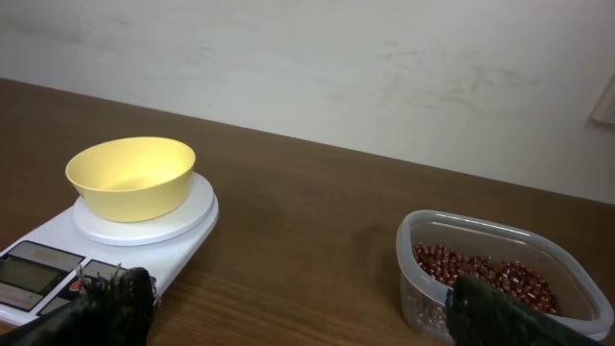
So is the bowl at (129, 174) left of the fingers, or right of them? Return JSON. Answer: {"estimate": "left"}
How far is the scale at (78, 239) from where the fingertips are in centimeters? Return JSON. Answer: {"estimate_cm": 30.2}
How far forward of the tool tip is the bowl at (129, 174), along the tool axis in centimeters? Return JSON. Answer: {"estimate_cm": 26.1}
